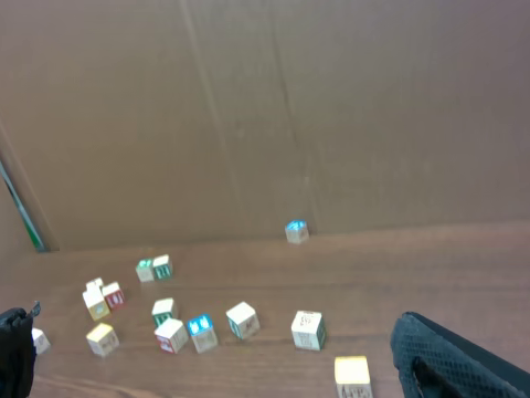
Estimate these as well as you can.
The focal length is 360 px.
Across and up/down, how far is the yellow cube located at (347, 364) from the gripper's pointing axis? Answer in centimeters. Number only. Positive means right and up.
12.3, -22.6
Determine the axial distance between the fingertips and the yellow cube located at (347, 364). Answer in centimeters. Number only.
18.2
